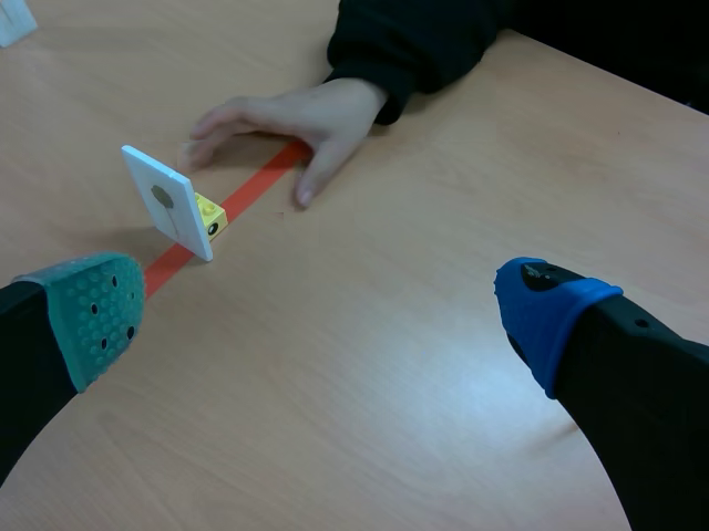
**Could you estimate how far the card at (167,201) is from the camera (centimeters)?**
30.4 centimeters

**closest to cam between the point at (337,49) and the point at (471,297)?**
The point at (471,297)

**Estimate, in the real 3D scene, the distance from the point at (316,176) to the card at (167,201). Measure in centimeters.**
12.5 centimeters

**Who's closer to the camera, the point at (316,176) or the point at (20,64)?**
The point at (316,176)

